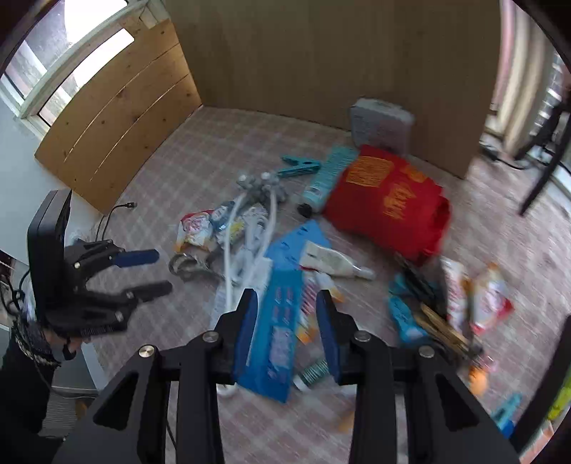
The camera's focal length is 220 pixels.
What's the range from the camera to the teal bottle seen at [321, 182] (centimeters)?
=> 22.3
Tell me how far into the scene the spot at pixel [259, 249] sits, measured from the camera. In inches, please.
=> 8.6
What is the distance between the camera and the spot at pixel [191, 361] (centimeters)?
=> 6.3
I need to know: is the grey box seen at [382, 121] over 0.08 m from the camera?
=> yes
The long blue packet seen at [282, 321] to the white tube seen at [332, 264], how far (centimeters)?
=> 6.7
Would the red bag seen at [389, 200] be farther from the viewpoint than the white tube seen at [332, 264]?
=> no
